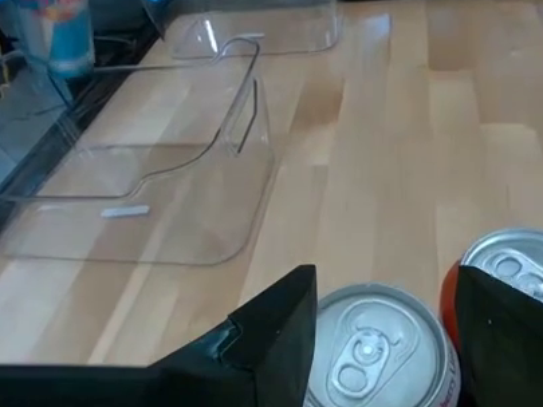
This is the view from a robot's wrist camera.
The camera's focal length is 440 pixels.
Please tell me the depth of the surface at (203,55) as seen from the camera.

0.608 metres

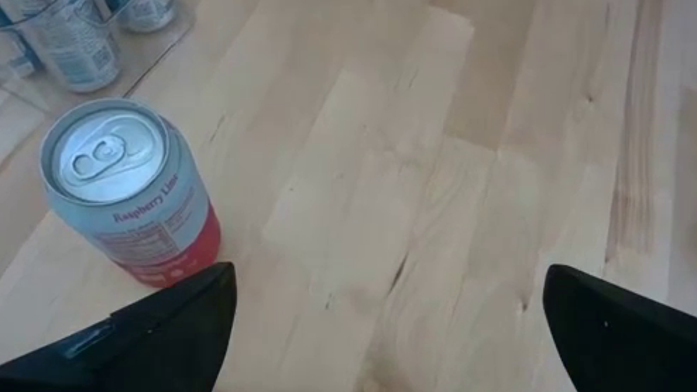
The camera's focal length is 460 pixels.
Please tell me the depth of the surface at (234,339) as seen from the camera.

0.285 metres

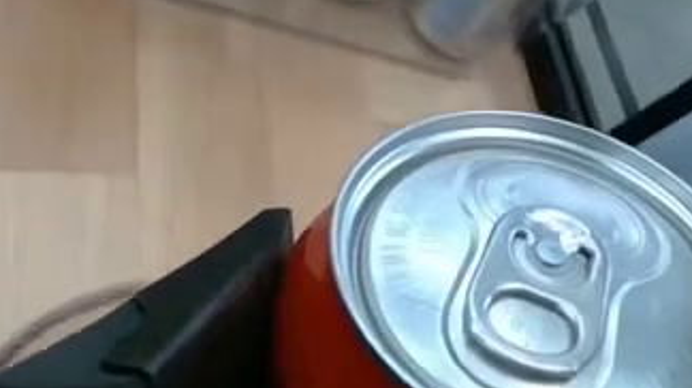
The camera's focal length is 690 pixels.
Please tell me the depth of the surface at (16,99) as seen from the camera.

0.230 metres

